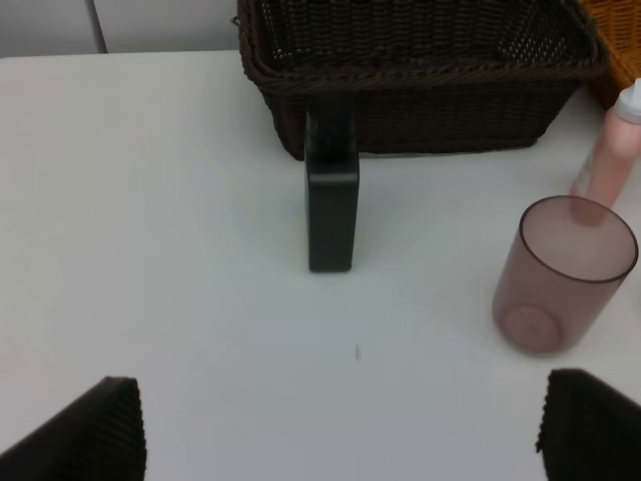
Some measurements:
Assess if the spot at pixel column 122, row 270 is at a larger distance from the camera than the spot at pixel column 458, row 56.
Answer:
No.
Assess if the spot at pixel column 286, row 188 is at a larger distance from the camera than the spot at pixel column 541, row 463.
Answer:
Yes.
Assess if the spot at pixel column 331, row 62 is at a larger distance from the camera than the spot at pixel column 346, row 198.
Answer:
Yes.
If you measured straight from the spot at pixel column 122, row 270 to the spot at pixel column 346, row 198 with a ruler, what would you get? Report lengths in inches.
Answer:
7.2 inches.
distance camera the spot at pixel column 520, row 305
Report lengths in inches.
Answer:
15.6 inches.
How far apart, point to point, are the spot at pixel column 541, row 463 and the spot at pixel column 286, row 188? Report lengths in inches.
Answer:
11.2 inches.
